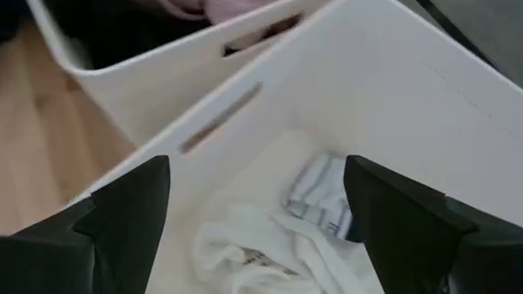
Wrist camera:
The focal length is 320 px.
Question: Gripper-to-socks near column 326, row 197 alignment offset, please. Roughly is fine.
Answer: Right: 4 inches / down: 7 inches.

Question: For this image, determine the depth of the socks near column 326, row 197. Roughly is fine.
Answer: 15 inches.

